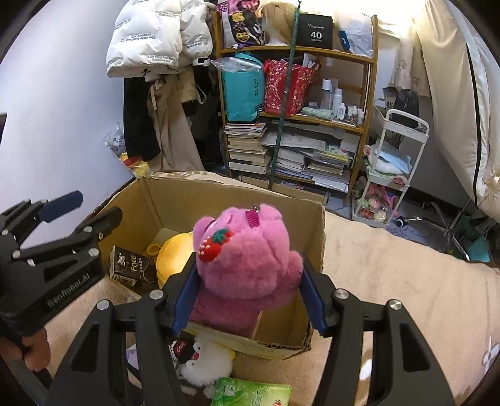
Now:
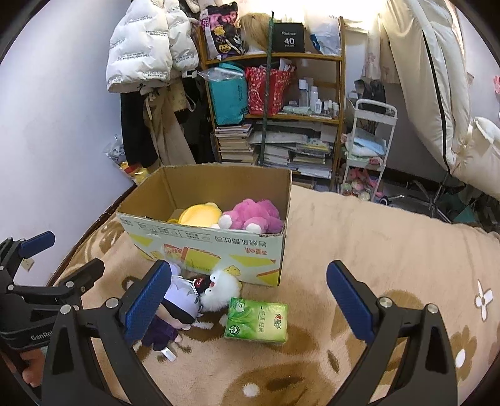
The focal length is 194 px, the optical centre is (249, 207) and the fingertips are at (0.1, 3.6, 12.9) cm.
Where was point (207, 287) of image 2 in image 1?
[189, 358]
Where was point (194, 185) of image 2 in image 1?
[184, 204]
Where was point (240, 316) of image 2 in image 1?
[229, 401]
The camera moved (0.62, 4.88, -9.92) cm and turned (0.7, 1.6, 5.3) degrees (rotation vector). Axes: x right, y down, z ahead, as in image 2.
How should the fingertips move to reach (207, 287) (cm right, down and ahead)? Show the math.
Match in image 1: (189, 358)
Lens distortion: too large to triangulate
Depth by eye ≈ 23.7 cm
Right of the camera ≈ -5.5 cm
Down from the camera ≈ 10.6 cm
From the fingertips = (right, down, depth) - fingertips = (-5.5, 10.6, 23.7) - (0.1, 3.6, 12.9) = (-5.6, 7.0, 10.8) cm
Is that point where the fingertips would close? no
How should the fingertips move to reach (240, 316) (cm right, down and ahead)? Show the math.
Match in image 1: (229, 401)
Lens distortion: too large to triangulate
Depth by eye ≈ 20.4 cm
Right of the camera ≈ -1.0 cm
Down from the camera ≈ 13.0 cm
From the fingertips = (right, down, depth) - fingertips = (-1.0, 13.0, 20.4) - (0.1, 3.6, 12.9) = (-1.1, 9.4, 7.5) cm
Is that point where the fingertips would close? no
